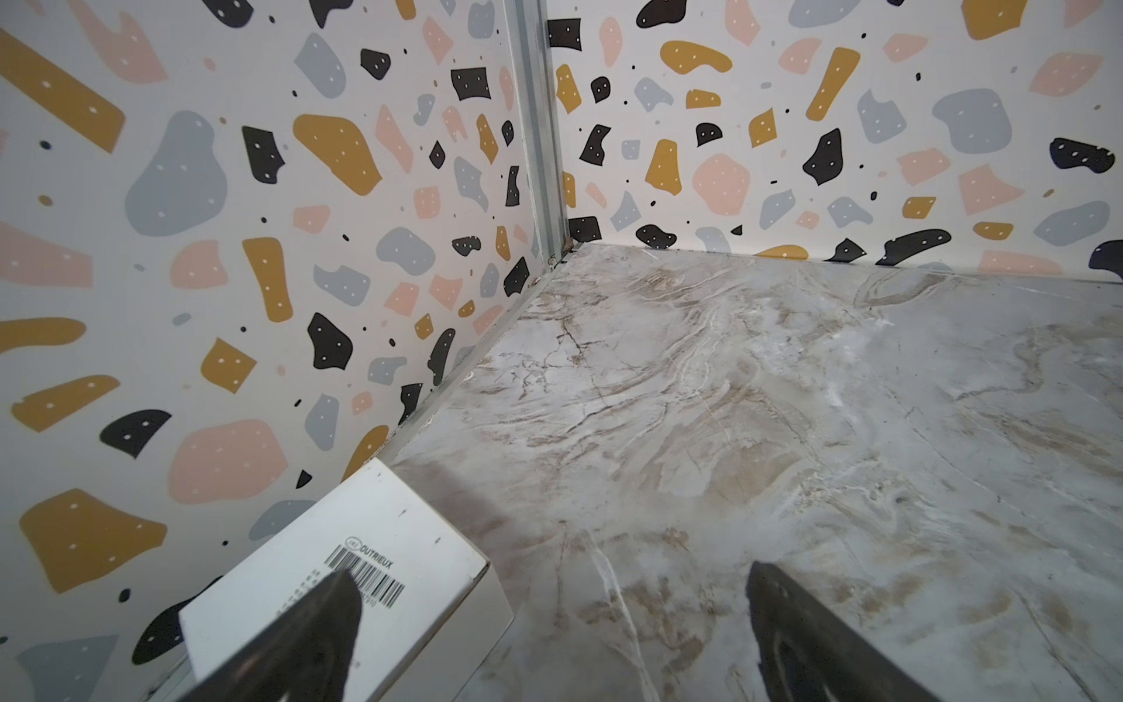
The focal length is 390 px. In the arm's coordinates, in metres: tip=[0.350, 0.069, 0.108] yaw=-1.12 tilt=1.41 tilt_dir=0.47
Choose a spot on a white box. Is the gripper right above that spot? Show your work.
White box: pixel (364, 547)
Where the gripper would land: below the image
Offset right in the image ≈ -0.086 m
Offset up in the image ≈ 0.044 m
Image right, in the arm's axes = (cos(yaw), sin(yaw)) = (cos(-1.12), sin(-1.12)) = (0.436, -0.900)
Image up, in the arm's axes = (-sin(yaw), cos(yaw)) = (0.900, 0.436)
Move = offset right × image right + offset up × image up = -0.086 × (0.436, -0.900) + 0.044 × (0.900, 0.436) = (0.002, 0.097) m
Target = tip + move = (0.350, 0.069) + (0.002, 0.097) = (0.352, 0.166) m
Distance to move = √(0.002² + 0.097²) = 0.097 m
Lined up (within 0.02 m)? 0.097 ≥ 0.02, so no
